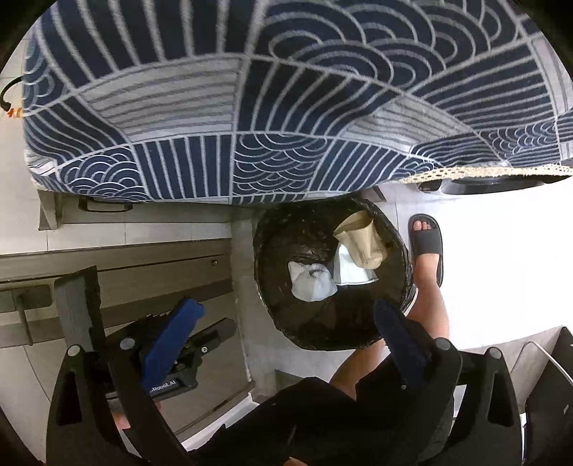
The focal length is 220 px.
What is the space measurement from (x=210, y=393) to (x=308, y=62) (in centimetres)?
130.3

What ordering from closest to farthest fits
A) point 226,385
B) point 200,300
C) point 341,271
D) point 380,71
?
point 380,71, point 341,271, point 200,300, point 226,385

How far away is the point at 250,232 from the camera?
1.03 metres

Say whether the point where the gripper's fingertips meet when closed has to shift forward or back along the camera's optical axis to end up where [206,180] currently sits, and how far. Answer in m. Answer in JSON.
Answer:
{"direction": "forward", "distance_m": 0.038}

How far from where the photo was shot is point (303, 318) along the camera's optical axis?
0.38 metres

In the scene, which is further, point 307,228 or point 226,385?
point 226,385

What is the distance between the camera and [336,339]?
0.32 m

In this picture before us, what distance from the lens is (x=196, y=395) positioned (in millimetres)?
837

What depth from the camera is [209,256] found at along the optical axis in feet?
3.18

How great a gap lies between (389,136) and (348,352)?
911 mm

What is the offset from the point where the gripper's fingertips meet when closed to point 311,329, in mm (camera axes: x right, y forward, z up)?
(47, 227, -123)

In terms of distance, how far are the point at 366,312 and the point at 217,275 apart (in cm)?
81.8

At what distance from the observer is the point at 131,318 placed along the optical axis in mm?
616

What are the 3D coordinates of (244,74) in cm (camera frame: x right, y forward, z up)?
(-1.6, 7.1, 6.7)

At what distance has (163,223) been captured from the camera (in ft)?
2.50

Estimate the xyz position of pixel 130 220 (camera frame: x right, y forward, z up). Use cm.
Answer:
(-54.1, 63.6, 6.0)

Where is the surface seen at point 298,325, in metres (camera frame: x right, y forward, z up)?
(0.026, 0.364, -0.152)

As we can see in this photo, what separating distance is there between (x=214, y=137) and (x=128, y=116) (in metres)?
0.06

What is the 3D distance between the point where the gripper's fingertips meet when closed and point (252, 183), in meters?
0.10

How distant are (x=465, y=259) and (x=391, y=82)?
80.8 centimetres

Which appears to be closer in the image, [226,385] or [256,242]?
[256,242]

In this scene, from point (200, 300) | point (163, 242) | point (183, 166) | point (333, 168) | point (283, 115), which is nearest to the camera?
point (283, 115)

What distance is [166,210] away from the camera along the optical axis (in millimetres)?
771

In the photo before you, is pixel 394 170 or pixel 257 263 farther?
pixel 257 263

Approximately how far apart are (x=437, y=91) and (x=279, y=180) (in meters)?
0.15

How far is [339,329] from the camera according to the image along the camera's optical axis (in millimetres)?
346

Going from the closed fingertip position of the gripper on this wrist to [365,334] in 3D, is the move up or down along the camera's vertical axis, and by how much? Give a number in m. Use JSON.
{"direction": "down", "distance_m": 0.110}
